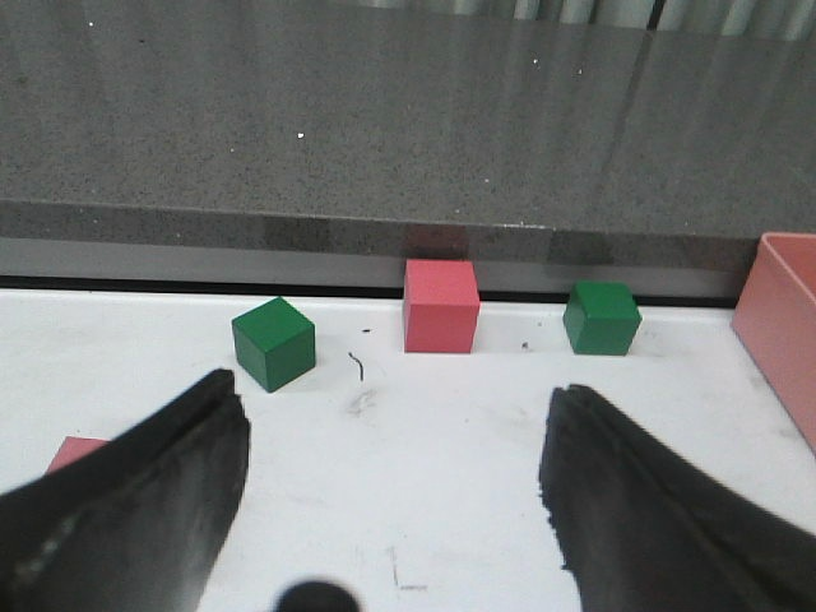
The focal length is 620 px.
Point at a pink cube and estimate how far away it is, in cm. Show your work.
Position in the image: (440, 302)
Edges: (441, 260), (441, 352)
Size in the image = 352 - 260 = 92 px
Physical size ≈ 8.1 cm
Depth = focal length · physical size / size in the image = 620 · 8.1 / 92 = 54.6 cm
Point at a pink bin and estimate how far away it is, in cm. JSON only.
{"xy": [774, 318], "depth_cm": 53.8}
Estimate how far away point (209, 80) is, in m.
0.737
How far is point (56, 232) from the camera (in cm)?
54.5
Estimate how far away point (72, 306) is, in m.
0.565
